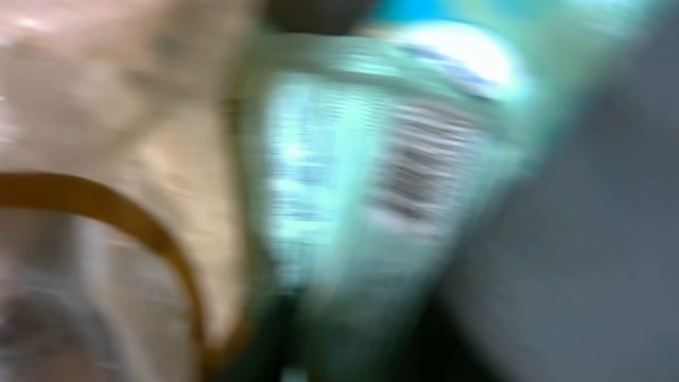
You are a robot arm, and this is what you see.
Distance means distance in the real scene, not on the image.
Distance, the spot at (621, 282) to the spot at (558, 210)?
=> Approximately 0.035 m.
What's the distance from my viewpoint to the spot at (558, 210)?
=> Looks like 0.133 m.
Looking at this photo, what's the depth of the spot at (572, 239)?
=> Approximately 0.133 m.
